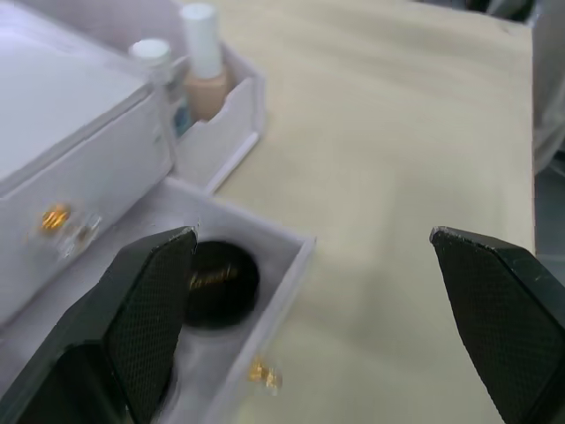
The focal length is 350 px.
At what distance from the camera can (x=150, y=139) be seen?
0.185 metres

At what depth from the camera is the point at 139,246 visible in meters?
0.078

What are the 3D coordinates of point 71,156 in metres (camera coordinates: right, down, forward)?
(-0.089, -0.023, 0.147)

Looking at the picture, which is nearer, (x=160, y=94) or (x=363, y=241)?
(x=160, y=94)

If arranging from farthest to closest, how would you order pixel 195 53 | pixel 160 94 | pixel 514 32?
pixel 514 32 > pixel 195 53 > pixel 160 94

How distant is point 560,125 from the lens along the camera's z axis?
0.799 m

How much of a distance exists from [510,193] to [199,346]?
0.975 feet

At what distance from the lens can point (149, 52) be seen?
8.44 inches

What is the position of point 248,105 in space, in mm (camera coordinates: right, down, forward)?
(-27, -87, 291)

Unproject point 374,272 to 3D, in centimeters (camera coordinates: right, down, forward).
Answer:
(6.7, 4.4, 24.6)

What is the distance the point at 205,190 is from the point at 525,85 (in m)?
0.450

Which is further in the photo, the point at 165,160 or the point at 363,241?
the point at 363,241

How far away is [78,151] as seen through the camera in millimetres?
149

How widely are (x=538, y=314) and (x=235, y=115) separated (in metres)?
0.250

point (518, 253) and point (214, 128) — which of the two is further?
point (214, 128)

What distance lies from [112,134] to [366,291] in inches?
7.05

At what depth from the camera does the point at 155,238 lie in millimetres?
83

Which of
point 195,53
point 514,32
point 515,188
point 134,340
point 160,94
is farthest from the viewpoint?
point 514,32

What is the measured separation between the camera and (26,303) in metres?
0.152

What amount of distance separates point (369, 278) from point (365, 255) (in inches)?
0.81

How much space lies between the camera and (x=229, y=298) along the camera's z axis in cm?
18.6

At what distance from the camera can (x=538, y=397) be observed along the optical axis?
0.061 m

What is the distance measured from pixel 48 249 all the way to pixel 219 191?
0.518 ft
